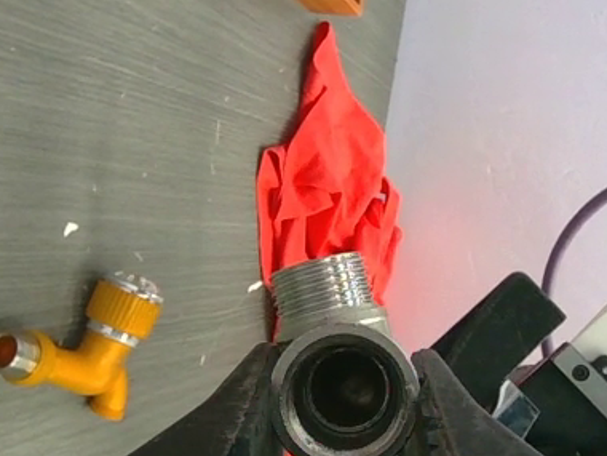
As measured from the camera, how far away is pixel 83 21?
368 mm

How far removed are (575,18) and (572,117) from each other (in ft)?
0.365

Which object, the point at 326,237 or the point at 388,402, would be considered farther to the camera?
the point at 326,237

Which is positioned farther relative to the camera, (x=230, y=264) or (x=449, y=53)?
(x=449, y=53)

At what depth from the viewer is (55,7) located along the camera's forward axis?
350 mm

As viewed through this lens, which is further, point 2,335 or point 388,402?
point 2,335

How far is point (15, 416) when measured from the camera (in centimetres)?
36.0

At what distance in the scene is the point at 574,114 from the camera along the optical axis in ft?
2.565

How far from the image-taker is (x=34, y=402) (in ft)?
1.219

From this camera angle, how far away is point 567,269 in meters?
0.781

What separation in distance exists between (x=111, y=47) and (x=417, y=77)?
1.750 feet

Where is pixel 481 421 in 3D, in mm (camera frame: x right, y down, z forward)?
(26, 28, 97)

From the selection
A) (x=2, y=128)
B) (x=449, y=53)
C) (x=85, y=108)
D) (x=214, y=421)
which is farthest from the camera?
(x=449, y=53)

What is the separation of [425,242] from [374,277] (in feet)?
0.448

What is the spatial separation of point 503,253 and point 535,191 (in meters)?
0.081

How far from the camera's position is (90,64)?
37.7cm

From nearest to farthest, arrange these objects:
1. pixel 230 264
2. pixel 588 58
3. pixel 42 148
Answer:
pixel 42 148, pixel 230 264, pixel 588 58

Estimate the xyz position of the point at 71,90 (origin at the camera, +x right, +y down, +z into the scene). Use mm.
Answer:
(-118, -69, 367)

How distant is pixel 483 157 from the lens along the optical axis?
0.822 meters

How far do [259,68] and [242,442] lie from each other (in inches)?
18.68

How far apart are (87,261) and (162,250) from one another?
0.233ft

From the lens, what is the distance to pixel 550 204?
2.593 feet

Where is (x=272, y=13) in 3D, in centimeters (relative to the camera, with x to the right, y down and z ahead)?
(-2.3, -16.4, 54.9)
